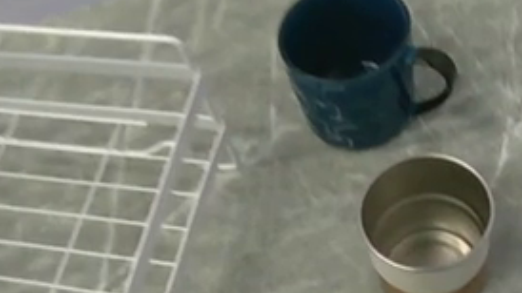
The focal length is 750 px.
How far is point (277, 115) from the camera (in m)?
0.575
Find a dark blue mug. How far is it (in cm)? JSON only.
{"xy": [349, 58], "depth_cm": 55.4}
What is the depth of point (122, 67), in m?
0.478
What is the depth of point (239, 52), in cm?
61.0
